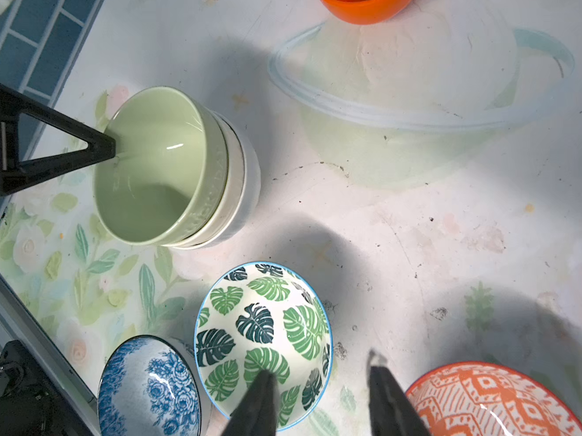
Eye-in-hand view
How far is the white bowl at (252, 180) displaced sideways from the gripper fingers, in cm? Just the number. Count right as positive. -> -5.4
How far is it, along the gripper's heading, from the fingertips to the white bowl at (252, 180), in cm? Just the number. -> 17.5
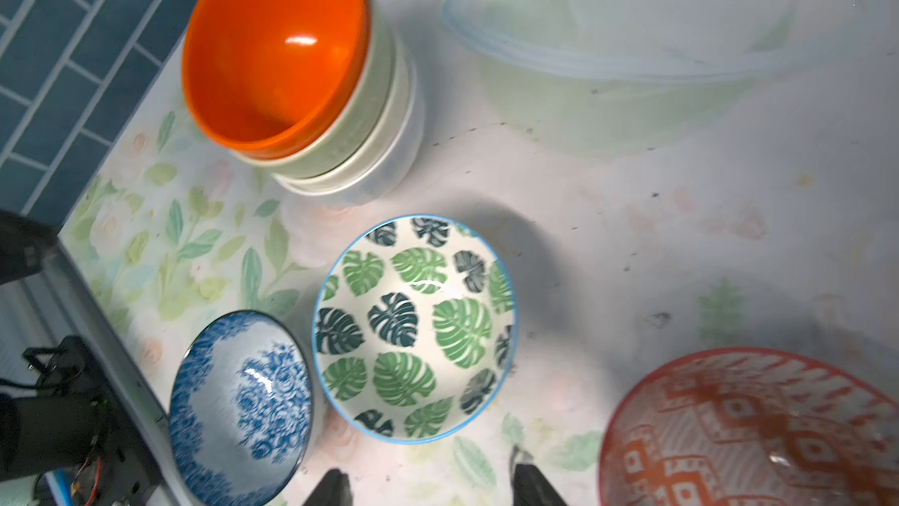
How far is the green-leaf print bowl at (413, 330) displaced sideways from the gripper fingers, in cm? Just the number. Positive means right. -> -0.7
How far is it, along the gripper's heading, from the fingertips to the orange-red geometric bowl at (759, 465), in cm? Just the number. -> 5.1
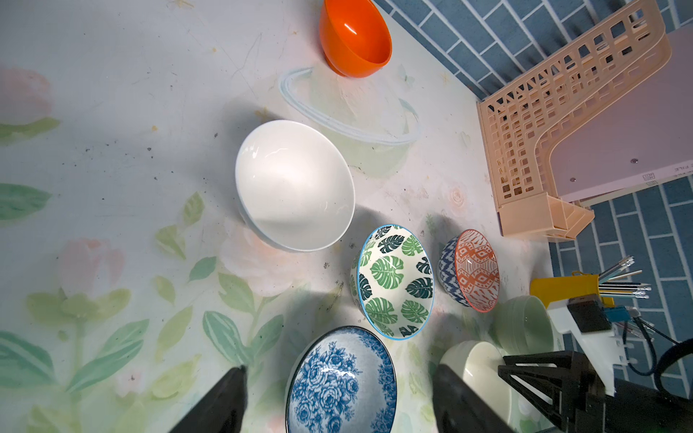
How far is the white bowl at (296, 183) displaced sideways from the gripper fingers, in cm? Just the number. Positive means right. -> -4.8
How far is it, along the gripper's heading, from the fingertips to the white bowl at (296, 183), in cm? Just the number. -> 20.3
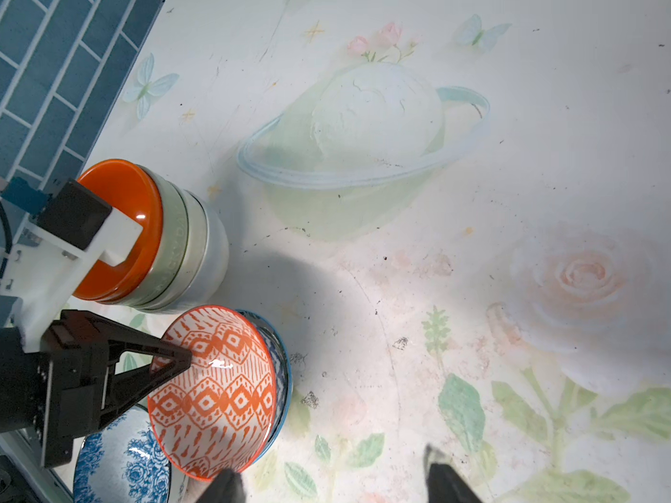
How far is the orange-red patterned ceramic bowl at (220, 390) displaced sideways from the gripper fingers, in cm? Just the number. Positive means right. -> -8.8
How far is it, along the gripper's heading, from the fingertips to the orange-red patterned ceramic bowl, in cm? Just the number. -> 14.1
